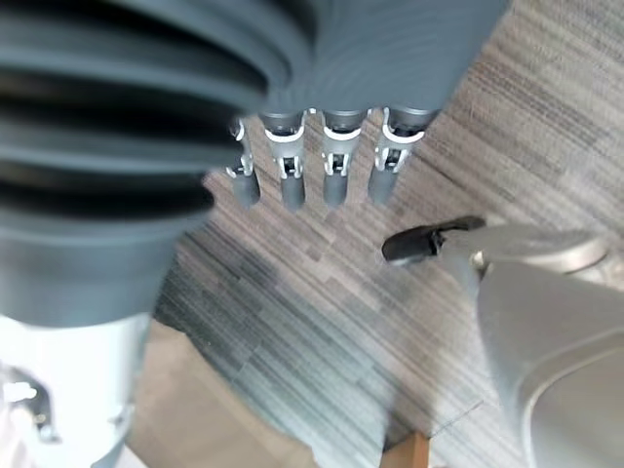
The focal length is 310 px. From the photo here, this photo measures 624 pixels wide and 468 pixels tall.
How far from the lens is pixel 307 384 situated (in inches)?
33.40

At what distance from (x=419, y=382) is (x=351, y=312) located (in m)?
0.227

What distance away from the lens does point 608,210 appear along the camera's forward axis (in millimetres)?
530

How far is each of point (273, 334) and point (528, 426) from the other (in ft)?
2.340

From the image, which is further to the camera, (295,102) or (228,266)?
(228,266)

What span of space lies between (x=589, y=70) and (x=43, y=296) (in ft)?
2.432

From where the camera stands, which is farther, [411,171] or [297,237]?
[297,237]

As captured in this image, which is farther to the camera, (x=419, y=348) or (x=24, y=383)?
(x=419, y=348)

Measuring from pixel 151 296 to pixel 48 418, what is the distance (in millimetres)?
43

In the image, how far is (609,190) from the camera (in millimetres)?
523

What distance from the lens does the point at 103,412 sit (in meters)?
0.088

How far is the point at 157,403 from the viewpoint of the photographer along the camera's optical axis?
49.4 cm

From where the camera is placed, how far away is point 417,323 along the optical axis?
695 millimetres

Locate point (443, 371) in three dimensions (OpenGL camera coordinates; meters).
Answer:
(0.333, -0.281, -0.705)

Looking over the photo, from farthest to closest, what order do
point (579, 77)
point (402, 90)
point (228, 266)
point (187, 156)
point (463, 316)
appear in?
point (228, 266) → point (463, 316) → point (579, 77) → point (402, 90) → point (187, 156)

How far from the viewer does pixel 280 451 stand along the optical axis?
20.40 inches

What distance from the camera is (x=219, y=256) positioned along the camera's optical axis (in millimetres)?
848

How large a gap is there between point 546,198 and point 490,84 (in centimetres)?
22.7

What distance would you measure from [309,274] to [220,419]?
1.195 ft

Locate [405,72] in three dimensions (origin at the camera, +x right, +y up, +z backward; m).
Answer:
(0.026, 0.043, -0.075)

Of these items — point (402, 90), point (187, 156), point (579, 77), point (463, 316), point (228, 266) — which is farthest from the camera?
point (228, 266)

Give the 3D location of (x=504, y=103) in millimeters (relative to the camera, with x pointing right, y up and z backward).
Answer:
(363, 254, -541)

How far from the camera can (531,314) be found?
0.235 meters
